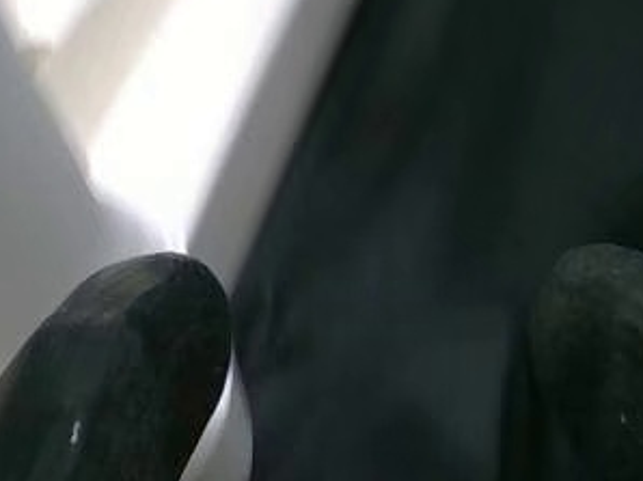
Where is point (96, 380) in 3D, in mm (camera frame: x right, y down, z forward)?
(-17, 11, 69)

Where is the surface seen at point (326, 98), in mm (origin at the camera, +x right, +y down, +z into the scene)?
(2, -33, 207)

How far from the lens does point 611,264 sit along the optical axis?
8.7 centimetres

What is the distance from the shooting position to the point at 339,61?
0.212 meters

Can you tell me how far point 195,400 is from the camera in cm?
8.8

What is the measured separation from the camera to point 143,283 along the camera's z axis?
8.5 cm

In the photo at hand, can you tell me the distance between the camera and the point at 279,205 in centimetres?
18.9

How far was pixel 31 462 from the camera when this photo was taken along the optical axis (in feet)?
0.202

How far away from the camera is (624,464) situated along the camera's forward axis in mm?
77

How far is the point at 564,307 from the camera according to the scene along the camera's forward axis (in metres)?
0.090

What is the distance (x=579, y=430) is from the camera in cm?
8.6
